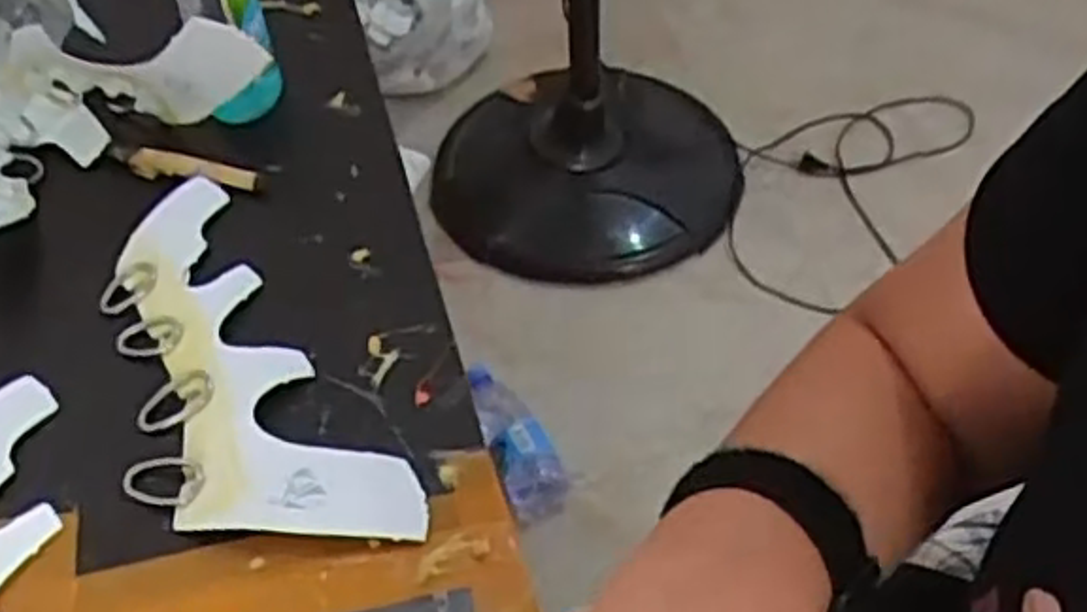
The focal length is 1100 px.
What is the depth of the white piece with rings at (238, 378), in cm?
46.2
